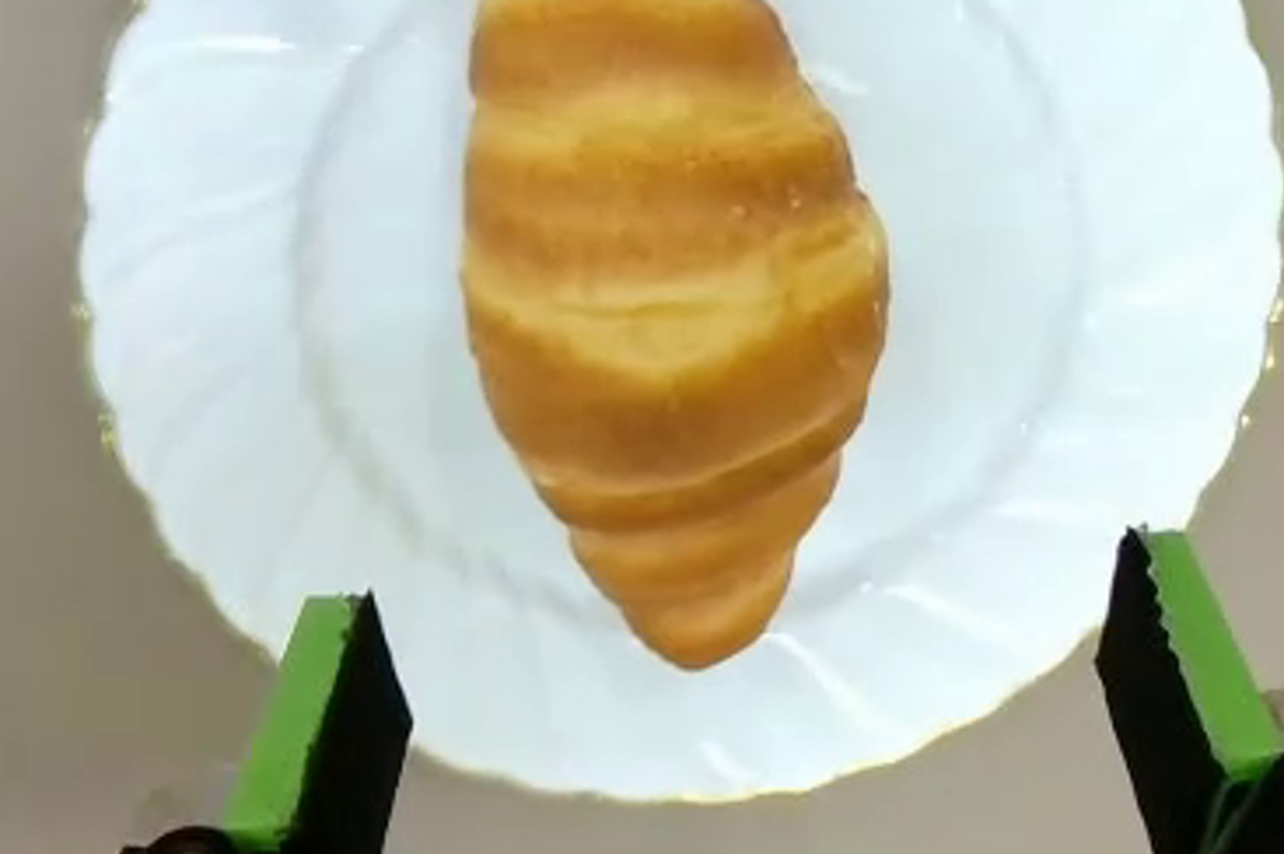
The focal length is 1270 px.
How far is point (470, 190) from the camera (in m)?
0.20
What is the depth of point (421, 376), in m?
0.23
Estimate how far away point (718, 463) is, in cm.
19.5
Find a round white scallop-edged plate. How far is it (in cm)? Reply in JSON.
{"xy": [1005, 1], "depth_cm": 20.9}
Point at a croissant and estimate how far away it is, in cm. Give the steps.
Location: (680, 281)
Edge pixels: (463, 266), (886, 266)
Apparent size = 886 - 463 = 423 px
Real size ~ 6.7 cm
Depth = focal length * real size / apparent size = 1270 * 6.7 / 423 = 20.1 cm
